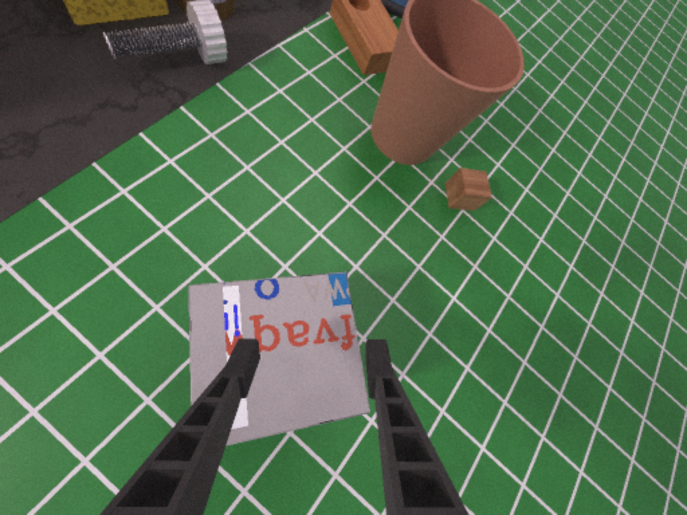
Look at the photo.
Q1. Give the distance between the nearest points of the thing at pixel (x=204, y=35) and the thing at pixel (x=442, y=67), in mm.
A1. 118 millimetres

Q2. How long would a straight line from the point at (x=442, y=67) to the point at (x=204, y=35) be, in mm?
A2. 177 millimetres

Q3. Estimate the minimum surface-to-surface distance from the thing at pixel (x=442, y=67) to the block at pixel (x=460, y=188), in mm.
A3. 23 millimetres

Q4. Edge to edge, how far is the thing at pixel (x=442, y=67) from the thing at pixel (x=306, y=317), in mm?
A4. 126 millimetres

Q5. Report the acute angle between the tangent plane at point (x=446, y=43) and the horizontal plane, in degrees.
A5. 82 degrees

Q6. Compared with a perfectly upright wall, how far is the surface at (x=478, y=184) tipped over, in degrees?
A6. 90 degrees

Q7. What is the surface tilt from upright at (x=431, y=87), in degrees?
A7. 8 degrees

